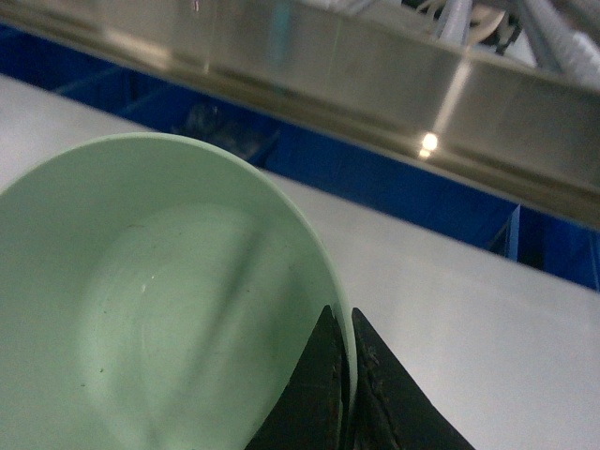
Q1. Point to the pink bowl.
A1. I don't see a pink bowl.

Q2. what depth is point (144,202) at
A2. 5.0 inches.

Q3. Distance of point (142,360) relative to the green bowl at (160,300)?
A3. 0.9 inches.

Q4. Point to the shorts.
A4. I'd need a view that shows the shorts, and this one doesn't.

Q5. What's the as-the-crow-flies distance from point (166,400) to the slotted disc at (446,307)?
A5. I can't see the slotted disc here.

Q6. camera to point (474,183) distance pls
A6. 14.1 inches.

